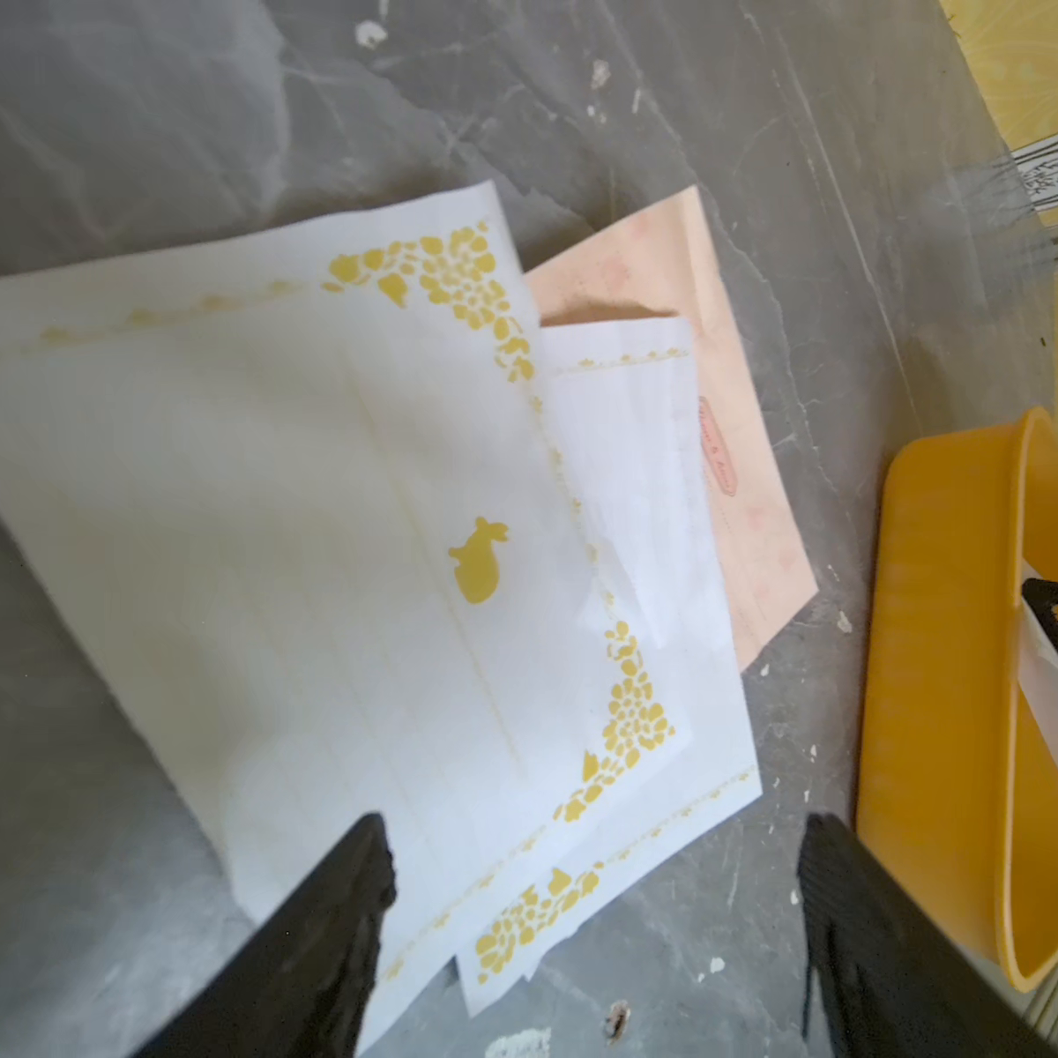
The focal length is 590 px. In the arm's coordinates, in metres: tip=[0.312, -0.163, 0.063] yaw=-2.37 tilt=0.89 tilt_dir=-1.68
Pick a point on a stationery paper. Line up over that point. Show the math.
Stationery paper: pixel (246, 424)
Spot straight below the gripper: (436, 765)
Error right in the image: about -0.038 m
Error up in the image: about 0.067 m
Image right, in the arm's axes = (cos(yaw), sin(yaw)) = (cos(-2.37), sin(-2.37)) = (-0.717, -0.697)
Image up, in the arm's axes = (-sin(yaw), cos(yaw)) = (0.697, -0.717)
Move = error right * image right + error up * image up = -0.038 * (-0.717, -0.697) + 0.067 * (0.697, -0.717) = (0.074, -0.022) m
Target = tip + move = (0.312, -0.163) + (0.074, -0.022) = (0.386, -0.185) m
Length of the move = sqrt(0.074^2 + (-0.022)^2) = 0.077 m
Already lined up (within 0.02 m)? 0.077 >= 0.02, so no
